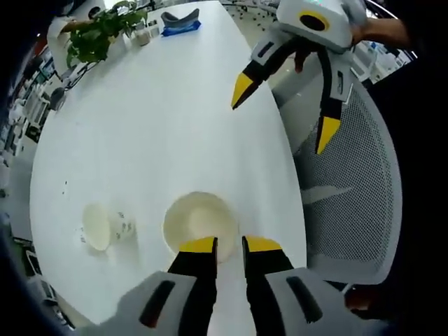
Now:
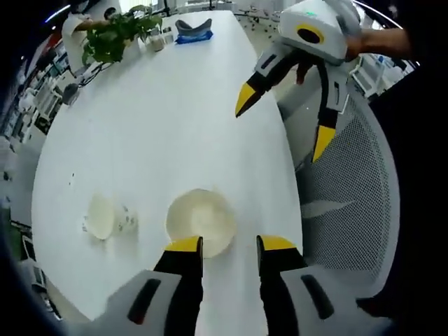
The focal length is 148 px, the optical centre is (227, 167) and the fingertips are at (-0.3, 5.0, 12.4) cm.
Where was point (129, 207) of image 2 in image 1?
[124, 213]
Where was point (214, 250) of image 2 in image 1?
[223, 252]
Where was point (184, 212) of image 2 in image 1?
[181, 216]
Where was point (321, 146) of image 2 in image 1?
[326, 138]
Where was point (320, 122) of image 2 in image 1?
[323, 112]
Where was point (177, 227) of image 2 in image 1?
[175, 231]
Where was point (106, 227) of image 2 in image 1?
[104, 238]
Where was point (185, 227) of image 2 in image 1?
[183, 231]
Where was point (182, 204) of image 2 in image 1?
[179, 208]
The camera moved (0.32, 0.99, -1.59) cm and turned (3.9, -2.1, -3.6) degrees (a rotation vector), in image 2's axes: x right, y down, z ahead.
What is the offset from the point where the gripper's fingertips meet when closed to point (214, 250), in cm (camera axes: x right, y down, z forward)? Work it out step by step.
Same point in image 1: (223, 252)
Lens distortion: too large to triangulate
Depth by eye ≈ 13.0 cm
Right of the camera ≈ -1.2 cm
Down from the camera ≈ 8.2 cm
From the fingertips = (right, down, depth) − fingertips = (-1.2, 8.2, 13.0) − (-0.3, 5.0, 12.4) = (-0.9, 3.2, 0.6) cm
Is that point where the fingertips would close? no
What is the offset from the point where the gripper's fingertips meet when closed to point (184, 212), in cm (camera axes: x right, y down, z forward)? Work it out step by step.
Same point in image 1: (181, 216)
Lens distortion: too large to triangulate
Depth by eye ≈ 14.9 cm
Right of the camera ≈ -4.6 cm
Down from the camera ≈ 4.8 cm
From the fingertips = (right, down, depth) − fingertips = (-4.6, 4.8, 14.9) − (-0.3, 5.0, 12.4) = (-4.3, -0.2, 2.5) cm
Is that point where the fingertips would close? no
